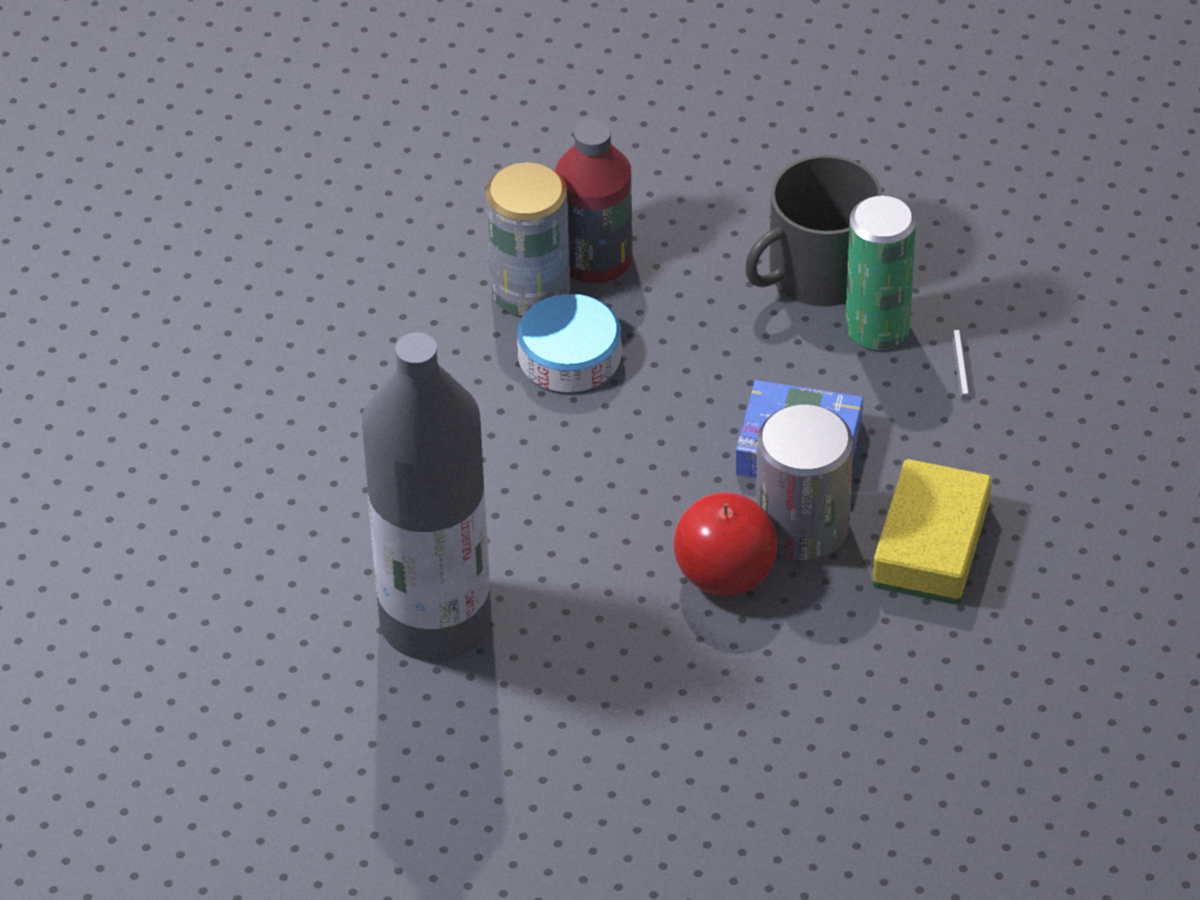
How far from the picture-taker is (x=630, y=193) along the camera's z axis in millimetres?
3527

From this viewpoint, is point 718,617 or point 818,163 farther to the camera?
point 818,163

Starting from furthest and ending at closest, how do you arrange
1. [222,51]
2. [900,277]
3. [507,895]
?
[222,51] > [900,277] > [507,895]

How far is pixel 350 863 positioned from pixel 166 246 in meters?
0.666

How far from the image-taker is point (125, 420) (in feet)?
11.422

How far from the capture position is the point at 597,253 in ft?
11.637

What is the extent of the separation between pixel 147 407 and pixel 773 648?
0.566m

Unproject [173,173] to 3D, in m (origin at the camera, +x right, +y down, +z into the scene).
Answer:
(-0.366, -0.237, 3.668)

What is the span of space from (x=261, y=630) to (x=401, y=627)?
0.392ft

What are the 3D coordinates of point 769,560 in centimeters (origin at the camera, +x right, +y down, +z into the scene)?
(13.2, 8.6, 331.7)

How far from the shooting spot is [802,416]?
3325 millimetres

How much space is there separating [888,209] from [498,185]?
12.53 inches

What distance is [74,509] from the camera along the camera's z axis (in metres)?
3.419

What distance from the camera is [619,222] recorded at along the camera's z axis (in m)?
3.531

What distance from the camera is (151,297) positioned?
3.572 meters

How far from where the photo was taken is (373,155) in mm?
3679

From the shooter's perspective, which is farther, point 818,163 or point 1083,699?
point 818,163
